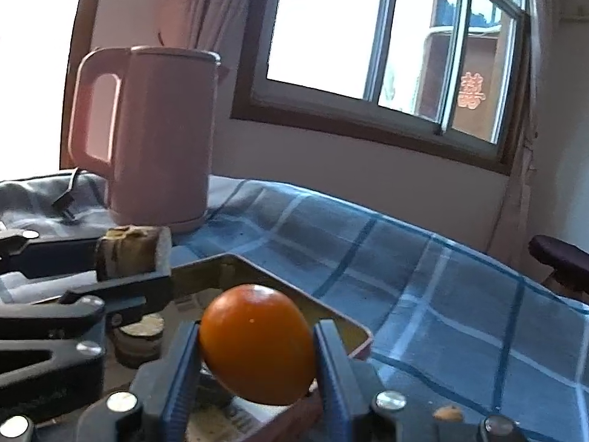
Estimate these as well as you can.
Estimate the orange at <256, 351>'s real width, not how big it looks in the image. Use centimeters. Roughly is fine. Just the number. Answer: 3
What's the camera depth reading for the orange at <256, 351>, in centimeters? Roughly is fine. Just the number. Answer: 10
